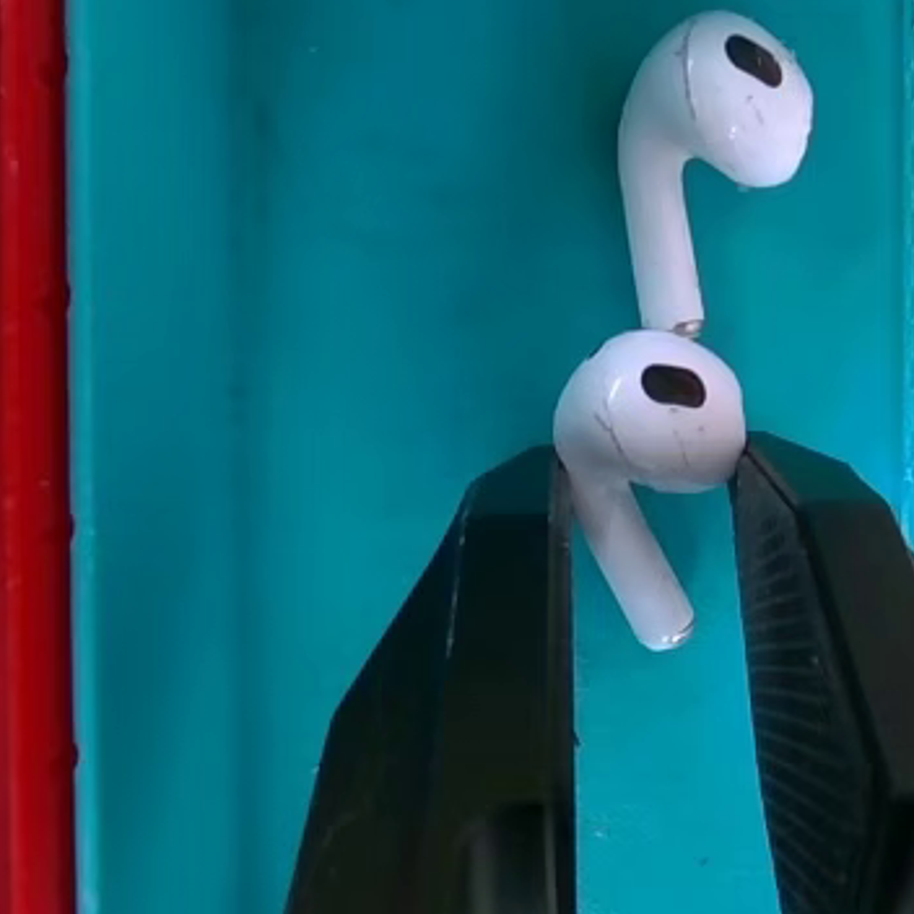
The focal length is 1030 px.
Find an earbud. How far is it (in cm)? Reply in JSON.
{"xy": [647, 414], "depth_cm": 9.3}
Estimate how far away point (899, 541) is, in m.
0.075
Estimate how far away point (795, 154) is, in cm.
10.6
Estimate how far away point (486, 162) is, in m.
0.123
